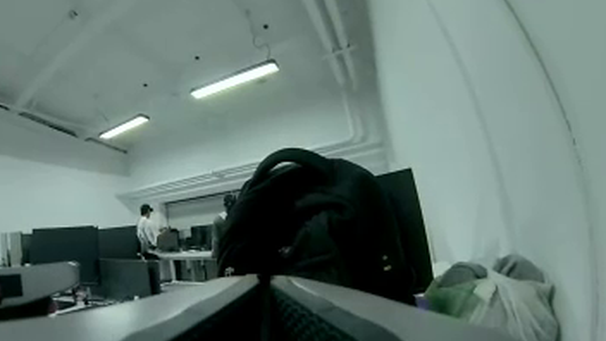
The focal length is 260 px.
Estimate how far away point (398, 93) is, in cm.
179.7
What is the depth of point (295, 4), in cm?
253.5
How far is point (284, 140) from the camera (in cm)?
364.9
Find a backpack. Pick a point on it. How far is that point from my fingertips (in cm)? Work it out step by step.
Where the fingertips would meet: at (255, 279), depth ≈ 10.7 cm
Backpack: at (310, 216), depth ≈ 40.7 cm
Ahead = object depth - fingertip depth = 40.7 - 10.7 = 30.0 cm
Right of the fingertips ≈ 7.0 cm
Down from the fingertips ≈ 4.2 cm
Distance = √(ahead² + right² + down²) = √(30.0² + 7.0² + 4.2²) = 31.1 cm
